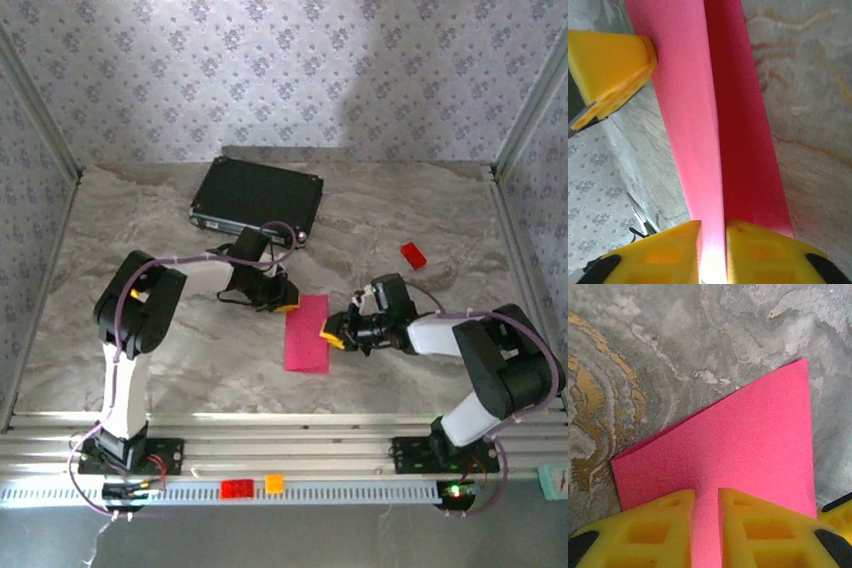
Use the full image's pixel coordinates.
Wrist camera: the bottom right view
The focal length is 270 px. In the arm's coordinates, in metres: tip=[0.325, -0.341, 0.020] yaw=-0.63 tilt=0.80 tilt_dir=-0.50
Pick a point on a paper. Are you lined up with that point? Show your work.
Paper: pixel (754, 435)
Going straight down, the gripper lands at: (699, 499)
Error right in the image ≈ 0.031 m
Error up in the image ≈ 0.014 m
Image right, in the arm's axes = (cos(yaw), sin(yaw)) = (cos(-0.63), sin(-0.63)) = (0.808, -0.589)
Image up, in the arm's axes = (-sin(yaw), cos(yaw)) = (0.589, 0.808)
Move = error right × image right + error up × image up = 0.031 × (0.808, -0.589) + 0.014 × (0.589, 0.808) = (0.033, -0.007) m
Target = tip + move = (0.325, -0.341) + (0.033, -0.007) = (0.358, -0.348) m
Distance to move = √(0.033² + (-0.007)²) = 0.034 m
Lined up (within 0.02 m)? 0.034 ≥ 0.02, so no
